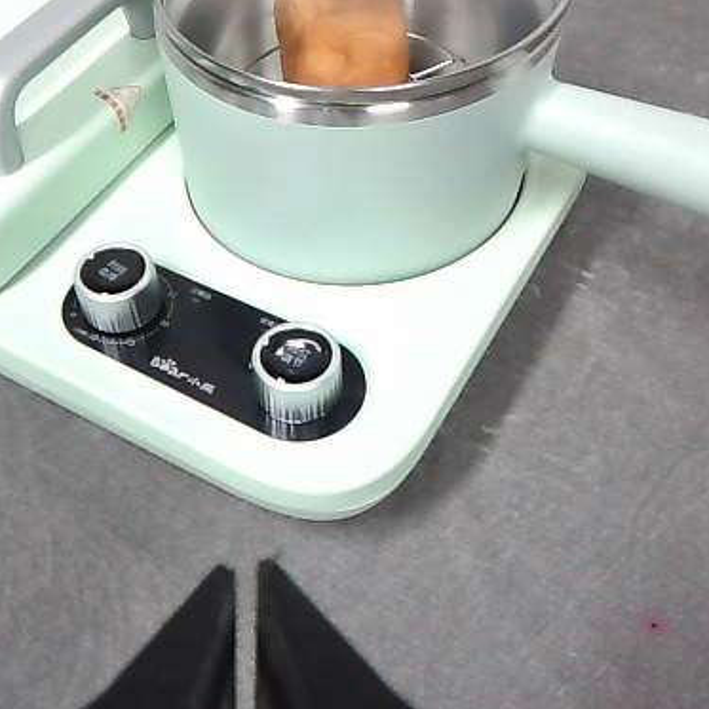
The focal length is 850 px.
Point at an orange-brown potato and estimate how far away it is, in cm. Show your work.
Location: (343, 23)
Opposite edges: (278, 22), (405, 22)
Apparent size = 405 - 278 = 127 px
True size ≈ 5.0 cm
Depth = focal length * true size / apparent size = 850 * 5.0 / 127 = 33.5 cm
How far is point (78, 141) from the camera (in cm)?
37.6
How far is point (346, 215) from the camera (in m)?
0.324
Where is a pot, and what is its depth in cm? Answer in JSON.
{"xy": [371, 160], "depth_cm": 30.2}
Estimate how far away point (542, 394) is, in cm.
38.2
